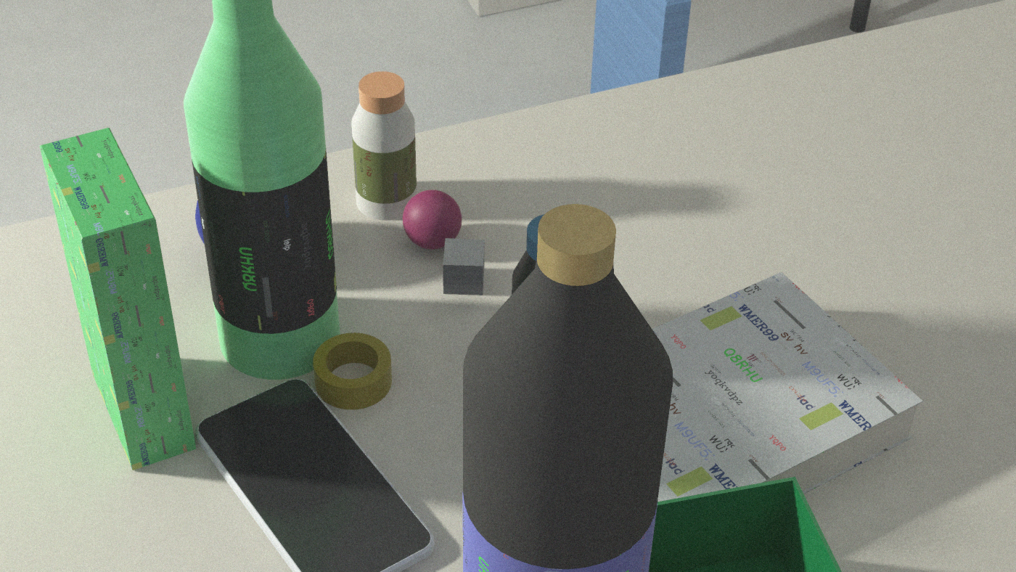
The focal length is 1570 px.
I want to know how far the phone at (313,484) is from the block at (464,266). around 18.9 cm
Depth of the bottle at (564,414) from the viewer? around 62.1 cm
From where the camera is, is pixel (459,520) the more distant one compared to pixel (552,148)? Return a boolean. false
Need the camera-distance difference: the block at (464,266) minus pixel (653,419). around 37.5 cm
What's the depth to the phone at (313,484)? around 89.9 cm
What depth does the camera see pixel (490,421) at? around 63.5 cm
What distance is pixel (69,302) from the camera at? around 101.7 cm
